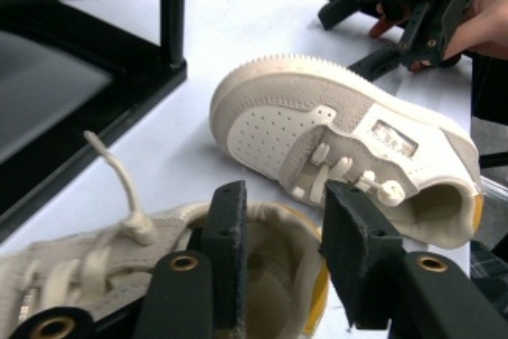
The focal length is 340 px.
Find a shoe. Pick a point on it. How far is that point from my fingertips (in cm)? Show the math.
Where the fingertips would meet: at (286, 206), depth ≈ 11.2 cm
Shoe: at (308, 123), depth ≈ 16.9 cm
Forward = object depth − fingertip depth = 16.9 − 11.2 = 5.7 cm
Right of the fingertips ≈ 1.6 cm
Down from the fingertips ≈ -3.8 cm
Distance = √(forward² + right² + down²) = √(5.7² + 1.6² + (-3.8)²) = 7.0 cm
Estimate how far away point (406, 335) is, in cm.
7.0
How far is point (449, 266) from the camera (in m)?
0.068
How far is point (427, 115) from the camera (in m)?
0.190
